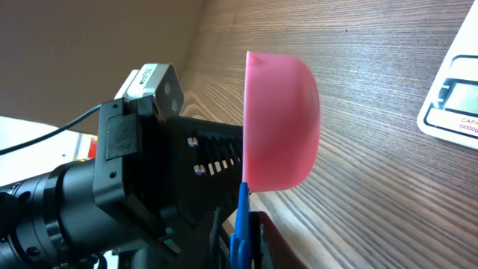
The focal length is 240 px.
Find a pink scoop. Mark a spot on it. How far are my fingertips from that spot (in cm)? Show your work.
Where the fingertips would meet: pixel (236, 223), depth ≈ 9.5 cm
Pink scoop: pixel (281, 93), depth ≈ 10.7 cm
Forward = object depth − fingertip depth = 10.7 − 9.5 = 1.2 cm
Right of the fingertips ≈ 2.0 cm
Down from the fingertips ≈ -5.3 cm
Straight-line distance = √(forward² + right² + down²) = √(1.2² + 2.0² + (-5.3)²) = 5.8 cm
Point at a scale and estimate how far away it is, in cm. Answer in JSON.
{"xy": [447, 120], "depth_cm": 18.2}
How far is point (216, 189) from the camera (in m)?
0.131
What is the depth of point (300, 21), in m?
0.366
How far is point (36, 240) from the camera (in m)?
0.120
